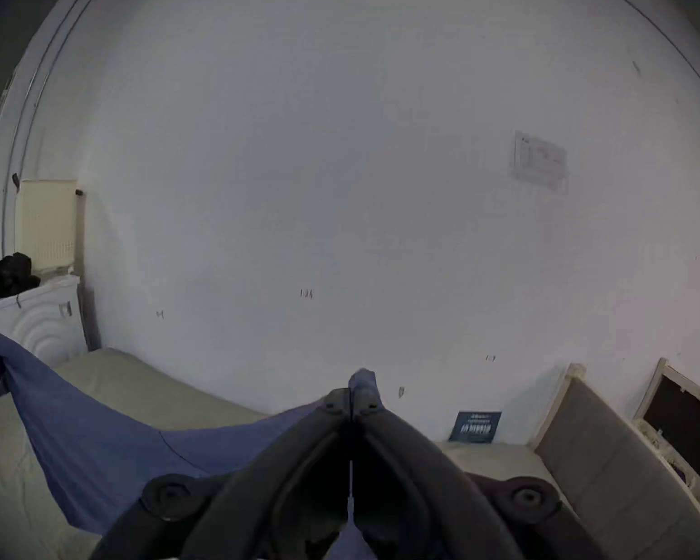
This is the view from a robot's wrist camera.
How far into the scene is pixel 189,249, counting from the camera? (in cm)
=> Estimated at 79.0 centimetres.
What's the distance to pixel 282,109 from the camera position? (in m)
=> Its depth is about 0.664 metres.
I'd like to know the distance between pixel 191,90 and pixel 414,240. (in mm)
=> I get 990 millimetres.
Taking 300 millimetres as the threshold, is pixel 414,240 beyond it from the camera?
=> Yes.
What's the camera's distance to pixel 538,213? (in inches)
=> About 24.8 inches from the camera.
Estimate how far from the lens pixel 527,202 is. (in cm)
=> The camera is 62.9 centimetres from pixel 527,202.
